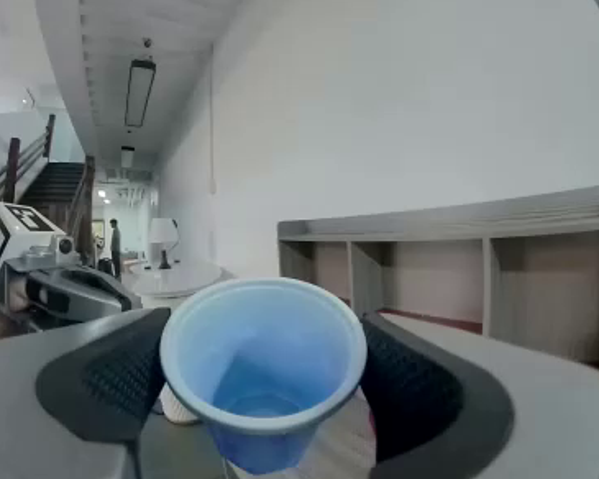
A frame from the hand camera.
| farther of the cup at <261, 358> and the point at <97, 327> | The cup at <261, 358> |
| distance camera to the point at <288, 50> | 90.6 cm |
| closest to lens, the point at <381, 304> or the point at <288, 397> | The point at <288, 397> |
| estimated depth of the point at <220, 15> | 130.4 cm |
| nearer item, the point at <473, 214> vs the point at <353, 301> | The point at <473, 214> |
